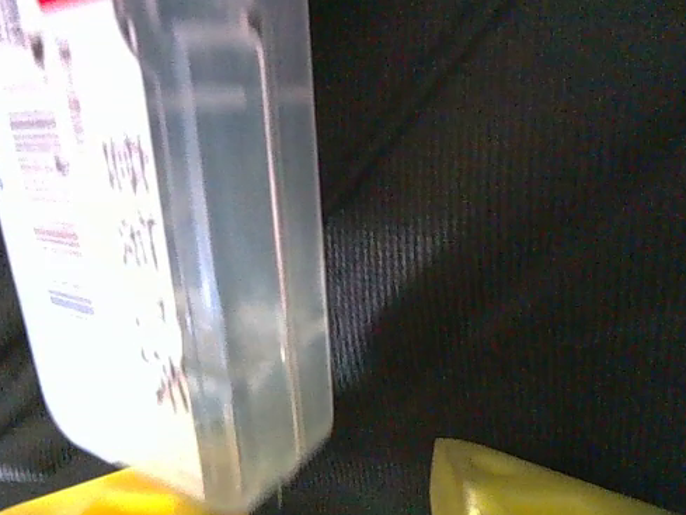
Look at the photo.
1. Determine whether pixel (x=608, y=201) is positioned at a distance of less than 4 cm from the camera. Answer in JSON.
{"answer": false}
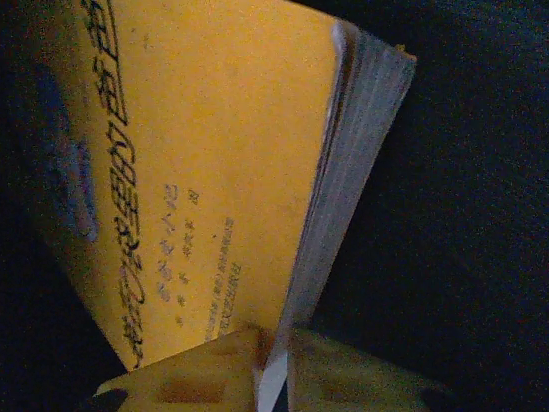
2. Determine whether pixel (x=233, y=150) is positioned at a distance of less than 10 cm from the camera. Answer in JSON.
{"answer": true}
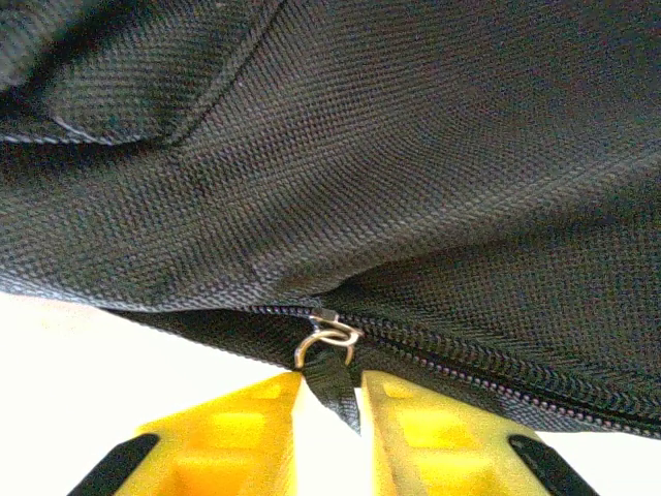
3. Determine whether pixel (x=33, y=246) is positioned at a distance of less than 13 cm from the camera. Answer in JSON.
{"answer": true}
